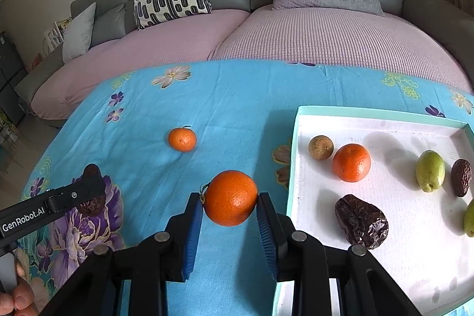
**Question:** Does the orange at (x=229, y=198) miss out on being the less distant of it and the round brown fruit at (x=321, y=146) from the lens?
**Answer:** no

**Question:** Rejecting the object shown lower in the frame, which of the round brown fruit at (x=321, y=146) or the orange at (x=229, y=198) would be chosen?
**Answer:** the round brown fruit

**Question:** Suppose the orange at (x=229, y=198) slid a tiny bit right within the picture. Would its on-screen distance from the round brown fruit at (x=321, y=146) grow?
**Answer:** no

**Question:** If the arm picks up the round brown fruit at (x=321, y=146) and sets it down on the orange at (x=229, y=198), is its sideways motion in the image rightward?
**Answer:** no

